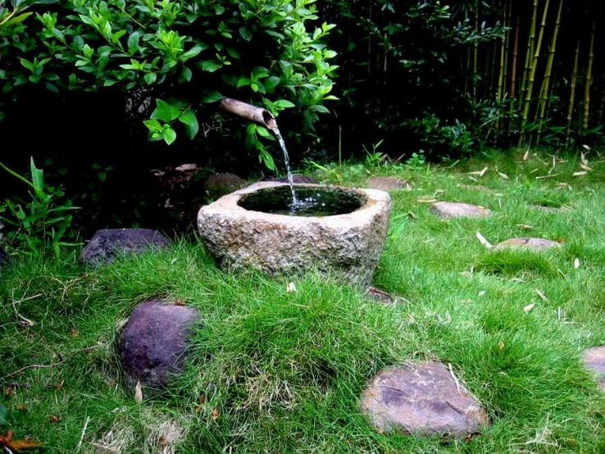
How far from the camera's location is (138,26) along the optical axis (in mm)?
2873

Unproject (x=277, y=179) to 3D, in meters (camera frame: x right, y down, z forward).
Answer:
(-0.17, -0.31, 3.69)

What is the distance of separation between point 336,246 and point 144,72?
1.38 meters

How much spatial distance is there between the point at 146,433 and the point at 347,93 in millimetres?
4113

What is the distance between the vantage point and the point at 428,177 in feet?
15.8

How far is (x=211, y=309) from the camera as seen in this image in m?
2.27

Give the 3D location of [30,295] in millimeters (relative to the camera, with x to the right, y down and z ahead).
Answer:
(-1240, 312, 2551)

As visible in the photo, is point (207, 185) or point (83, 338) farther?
point (207, 185)

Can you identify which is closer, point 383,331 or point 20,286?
point 383,331

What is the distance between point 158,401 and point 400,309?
104cm

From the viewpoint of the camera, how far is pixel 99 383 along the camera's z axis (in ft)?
7.42

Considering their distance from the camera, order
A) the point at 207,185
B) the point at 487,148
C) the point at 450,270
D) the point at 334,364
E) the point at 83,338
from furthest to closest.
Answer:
the point at 487,148, the point at 207,185, the point at 450,270, the point at 83,338, the point at 334,364

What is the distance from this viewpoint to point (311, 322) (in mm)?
2104

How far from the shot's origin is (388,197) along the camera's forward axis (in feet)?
8.55

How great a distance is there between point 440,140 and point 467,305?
304 centimetres

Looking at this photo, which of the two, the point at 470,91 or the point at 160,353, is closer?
the point at 160,353

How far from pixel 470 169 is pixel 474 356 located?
339cm

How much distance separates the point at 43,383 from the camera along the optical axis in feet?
7.31

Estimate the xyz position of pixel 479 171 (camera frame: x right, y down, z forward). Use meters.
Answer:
(1.61, -0.51, 5.11)

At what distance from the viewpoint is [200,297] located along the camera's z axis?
91.8 inches

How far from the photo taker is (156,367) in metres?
2.16

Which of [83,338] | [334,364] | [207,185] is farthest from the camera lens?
[207,185]

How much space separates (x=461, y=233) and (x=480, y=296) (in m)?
1.02
